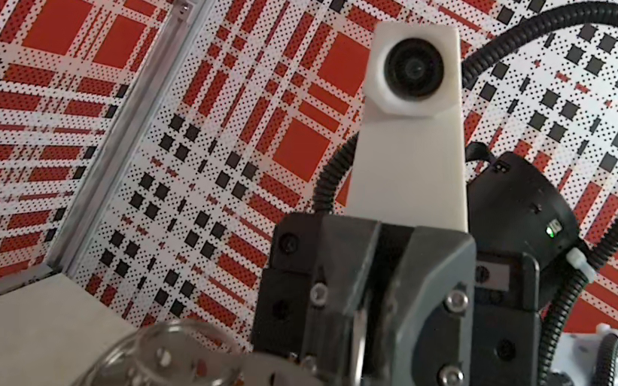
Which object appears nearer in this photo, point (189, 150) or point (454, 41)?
point (454, 41)

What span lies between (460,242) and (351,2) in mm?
646

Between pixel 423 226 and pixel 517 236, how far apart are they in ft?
0.301

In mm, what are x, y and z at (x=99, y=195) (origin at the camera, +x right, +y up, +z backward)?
(-328, 2, -848)

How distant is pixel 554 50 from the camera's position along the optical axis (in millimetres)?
678

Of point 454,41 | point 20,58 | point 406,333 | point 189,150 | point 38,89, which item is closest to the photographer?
point 406,333

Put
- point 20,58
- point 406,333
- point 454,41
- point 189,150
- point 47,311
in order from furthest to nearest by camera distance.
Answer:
point 189,150 → point 47,311 → point 20,58 → point 454,41 → point 406,333

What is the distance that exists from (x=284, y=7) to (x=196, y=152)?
0.254 metres

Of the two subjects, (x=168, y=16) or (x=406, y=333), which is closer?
(x=406, y=333)

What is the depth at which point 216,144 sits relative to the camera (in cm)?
81.3

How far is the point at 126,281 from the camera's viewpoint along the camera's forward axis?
34.40 inches

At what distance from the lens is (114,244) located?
2.862 ft

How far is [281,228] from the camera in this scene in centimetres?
19.2

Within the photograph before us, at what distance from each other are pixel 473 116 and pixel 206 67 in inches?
16.49

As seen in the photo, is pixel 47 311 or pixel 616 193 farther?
pixel 47 311

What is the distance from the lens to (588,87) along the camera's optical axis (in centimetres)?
67.4

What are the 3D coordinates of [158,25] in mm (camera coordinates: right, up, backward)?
(-222, 238, -760)

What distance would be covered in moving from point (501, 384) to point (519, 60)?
2.021 ft

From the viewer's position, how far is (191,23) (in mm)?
782

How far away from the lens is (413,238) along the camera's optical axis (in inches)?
6.19

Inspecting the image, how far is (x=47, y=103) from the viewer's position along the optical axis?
2.211 ft

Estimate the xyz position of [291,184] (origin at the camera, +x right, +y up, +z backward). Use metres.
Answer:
(-0.022, 0.016, -0.792)

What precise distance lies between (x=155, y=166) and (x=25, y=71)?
262 mm
